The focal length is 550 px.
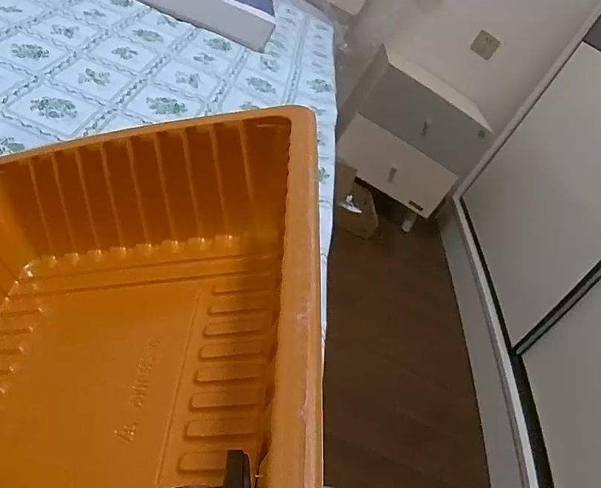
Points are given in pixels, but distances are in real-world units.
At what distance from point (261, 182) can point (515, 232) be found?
1.530 metres

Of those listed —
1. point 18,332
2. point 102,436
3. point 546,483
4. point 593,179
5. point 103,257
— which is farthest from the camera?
point 593,179

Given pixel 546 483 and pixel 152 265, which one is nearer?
pixel 152 265

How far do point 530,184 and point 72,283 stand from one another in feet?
5.393

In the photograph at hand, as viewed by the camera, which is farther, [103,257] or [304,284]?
[103,257]

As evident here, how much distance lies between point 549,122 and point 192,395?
1.812 metres

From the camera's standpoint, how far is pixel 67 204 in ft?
0.964

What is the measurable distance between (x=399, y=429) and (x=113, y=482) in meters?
1.102

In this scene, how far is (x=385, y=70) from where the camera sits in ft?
5.248

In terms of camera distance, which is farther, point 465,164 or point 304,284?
point 465,164

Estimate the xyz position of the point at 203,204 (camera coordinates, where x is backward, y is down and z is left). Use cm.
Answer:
(-27.2, -2.0, 4.7)

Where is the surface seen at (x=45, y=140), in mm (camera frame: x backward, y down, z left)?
(-416, -91, 205)

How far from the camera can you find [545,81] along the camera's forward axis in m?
1.814

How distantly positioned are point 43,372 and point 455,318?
1.582m

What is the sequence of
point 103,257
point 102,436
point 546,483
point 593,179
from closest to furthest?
point 102,436
point 103,257
point 546,483
point 593,179

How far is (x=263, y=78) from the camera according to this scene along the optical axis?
764 mm

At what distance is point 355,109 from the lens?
167.9 centimetres

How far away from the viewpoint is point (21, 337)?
0.242 meters

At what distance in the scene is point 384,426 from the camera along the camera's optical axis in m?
1.162

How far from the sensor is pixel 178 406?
191 mm

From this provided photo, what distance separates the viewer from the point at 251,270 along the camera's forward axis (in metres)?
0.252

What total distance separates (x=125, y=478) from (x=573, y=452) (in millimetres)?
1147

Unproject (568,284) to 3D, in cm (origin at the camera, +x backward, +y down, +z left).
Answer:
(-130.4, 8.2, -68.6)
